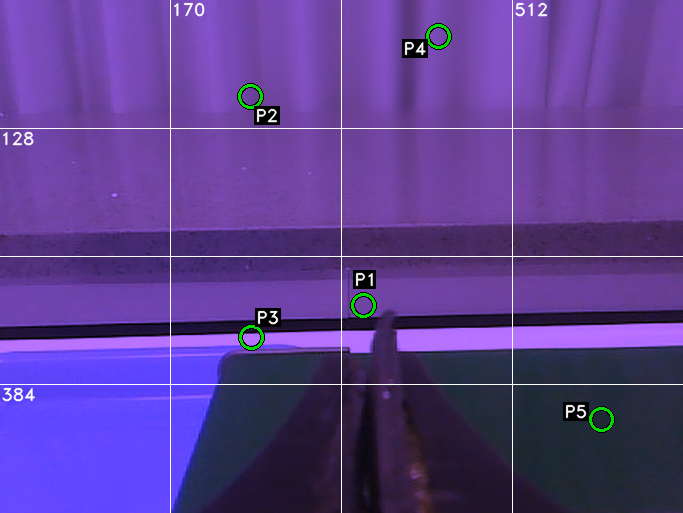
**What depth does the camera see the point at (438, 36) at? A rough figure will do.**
1088 mm

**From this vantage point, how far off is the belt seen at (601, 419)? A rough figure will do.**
371 mm

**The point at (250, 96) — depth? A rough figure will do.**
1123 mm

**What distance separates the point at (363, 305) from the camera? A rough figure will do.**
630 mm

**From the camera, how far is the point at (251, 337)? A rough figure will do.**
624 mm

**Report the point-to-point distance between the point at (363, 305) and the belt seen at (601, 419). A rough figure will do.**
285 mm

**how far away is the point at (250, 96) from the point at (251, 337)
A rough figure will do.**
595 mm

